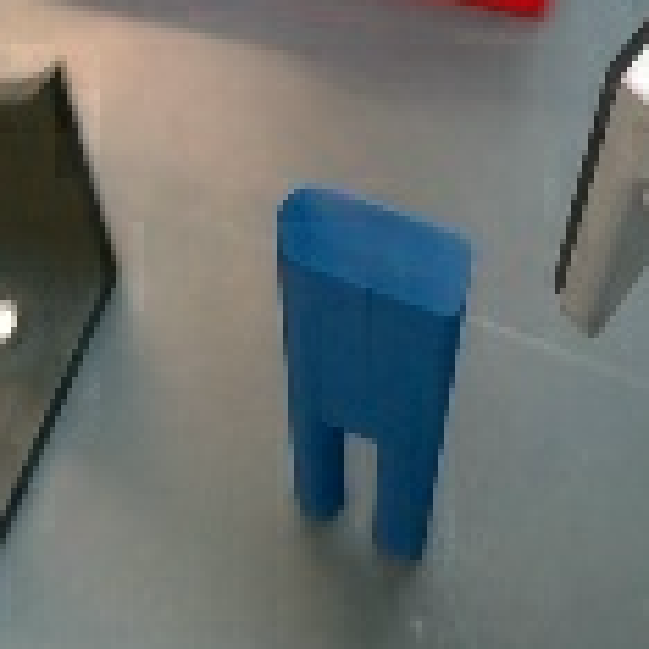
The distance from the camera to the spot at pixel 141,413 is 0.27m.
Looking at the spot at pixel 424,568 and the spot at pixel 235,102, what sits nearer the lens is the spot at pixel 424,568.
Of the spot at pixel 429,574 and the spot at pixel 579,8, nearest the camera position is the spot at pixel 429,574.
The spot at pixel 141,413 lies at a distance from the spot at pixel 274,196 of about 0.07m.
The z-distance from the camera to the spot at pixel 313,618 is 0.25m.
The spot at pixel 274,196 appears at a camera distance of 0.30m.
